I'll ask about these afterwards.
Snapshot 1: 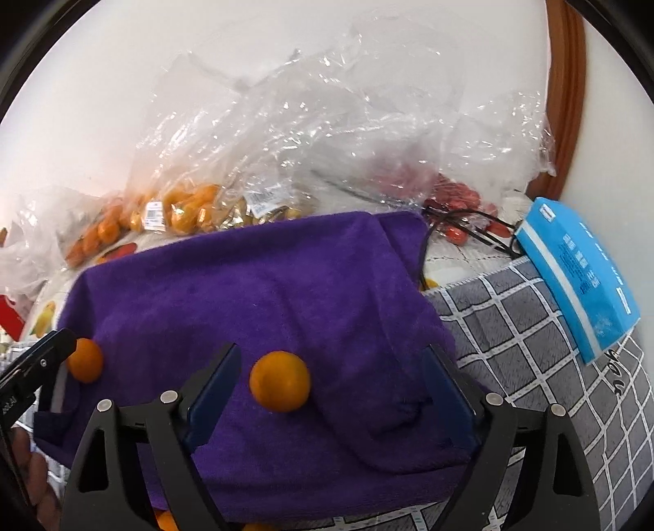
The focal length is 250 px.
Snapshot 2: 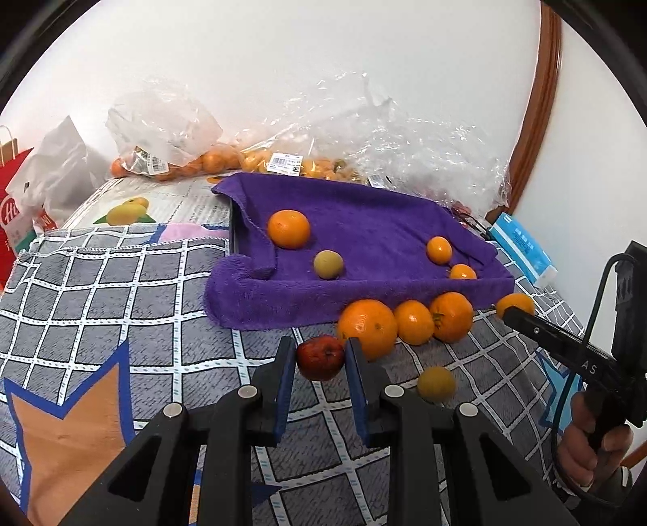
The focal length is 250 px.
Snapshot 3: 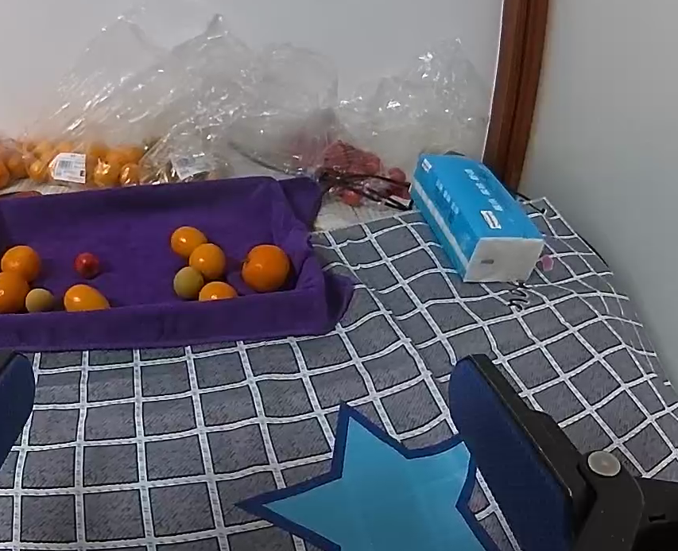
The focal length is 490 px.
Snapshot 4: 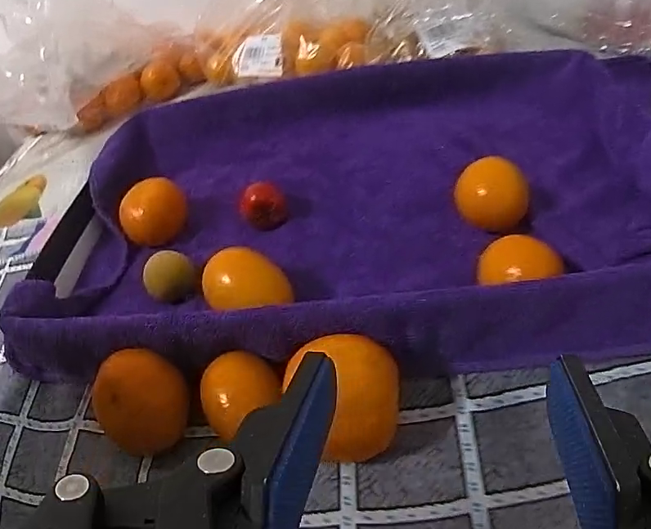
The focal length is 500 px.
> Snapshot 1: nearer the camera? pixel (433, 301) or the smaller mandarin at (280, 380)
smaller mandarin at (280, 380)
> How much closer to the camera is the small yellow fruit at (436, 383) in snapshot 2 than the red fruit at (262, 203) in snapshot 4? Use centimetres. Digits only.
11.3
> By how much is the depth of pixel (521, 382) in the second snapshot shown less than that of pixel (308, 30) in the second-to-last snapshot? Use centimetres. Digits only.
44.9
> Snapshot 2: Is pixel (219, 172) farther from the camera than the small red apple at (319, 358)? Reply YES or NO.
YES
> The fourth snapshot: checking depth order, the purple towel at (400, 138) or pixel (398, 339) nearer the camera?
pixel (398, 339)
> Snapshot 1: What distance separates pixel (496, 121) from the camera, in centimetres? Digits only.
23.9
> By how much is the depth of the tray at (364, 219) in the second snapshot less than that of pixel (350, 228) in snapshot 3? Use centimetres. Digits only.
20.1
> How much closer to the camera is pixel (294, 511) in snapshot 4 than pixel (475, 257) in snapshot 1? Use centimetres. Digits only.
13.7
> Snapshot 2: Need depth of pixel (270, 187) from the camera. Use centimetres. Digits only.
29.2
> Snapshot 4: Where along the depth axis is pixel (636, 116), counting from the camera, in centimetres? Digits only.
21.5
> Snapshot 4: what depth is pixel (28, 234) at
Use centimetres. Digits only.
34.4
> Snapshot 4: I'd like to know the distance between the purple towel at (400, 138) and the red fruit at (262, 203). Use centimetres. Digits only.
10.1
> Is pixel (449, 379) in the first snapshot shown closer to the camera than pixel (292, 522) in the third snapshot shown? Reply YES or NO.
YES
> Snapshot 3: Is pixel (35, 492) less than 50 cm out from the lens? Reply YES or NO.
YES
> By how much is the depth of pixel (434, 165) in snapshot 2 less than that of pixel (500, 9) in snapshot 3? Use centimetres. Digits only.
28.5
